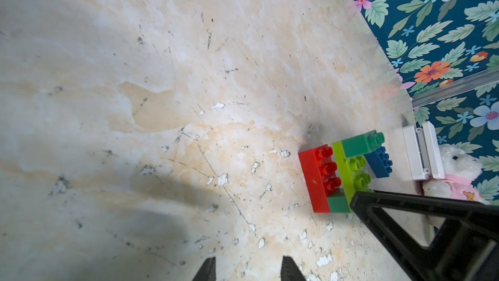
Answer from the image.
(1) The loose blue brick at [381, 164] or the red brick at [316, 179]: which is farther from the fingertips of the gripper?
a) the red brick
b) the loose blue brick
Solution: b
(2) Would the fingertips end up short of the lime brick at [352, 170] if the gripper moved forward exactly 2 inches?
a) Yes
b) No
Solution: a
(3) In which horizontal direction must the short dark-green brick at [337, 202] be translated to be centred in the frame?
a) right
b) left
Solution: b
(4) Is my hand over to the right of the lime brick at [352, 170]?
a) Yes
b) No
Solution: b
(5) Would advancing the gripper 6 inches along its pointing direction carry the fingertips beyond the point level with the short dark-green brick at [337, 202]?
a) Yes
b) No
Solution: a
